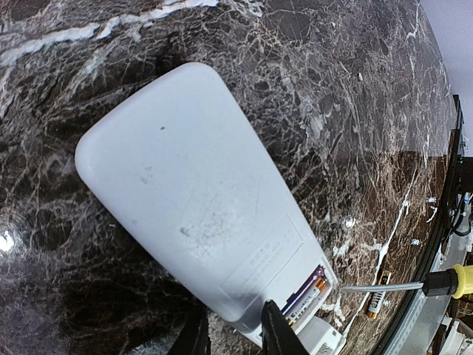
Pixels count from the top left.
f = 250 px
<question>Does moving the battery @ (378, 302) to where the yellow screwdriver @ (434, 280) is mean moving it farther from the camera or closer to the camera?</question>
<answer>closer</answer>
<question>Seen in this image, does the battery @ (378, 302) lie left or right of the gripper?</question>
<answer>right</answer>
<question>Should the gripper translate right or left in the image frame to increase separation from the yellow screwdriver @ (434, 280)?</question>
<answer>left</answer>
